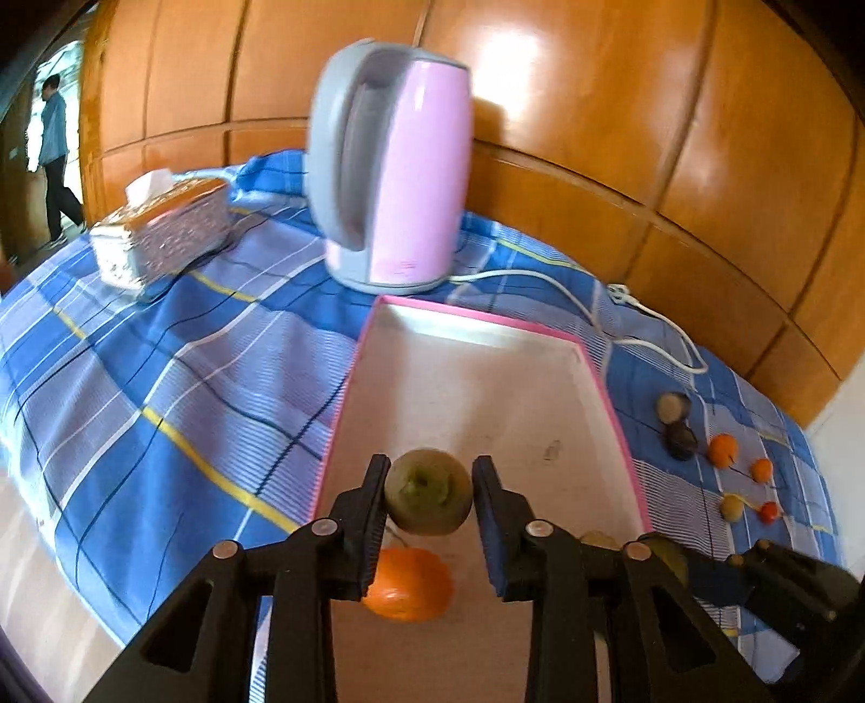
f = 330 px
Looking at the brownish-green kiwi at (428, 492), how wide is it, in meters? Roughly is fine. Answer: Around 0.03 m
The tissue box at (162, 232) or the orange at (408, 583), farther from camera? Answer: The tissue box
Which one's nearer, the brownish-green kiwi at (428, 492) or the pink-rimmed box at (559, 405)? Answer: The brownish-green kiwi
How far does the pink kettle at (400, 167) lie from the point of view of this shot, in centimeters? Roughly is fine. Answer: Around 23 cm
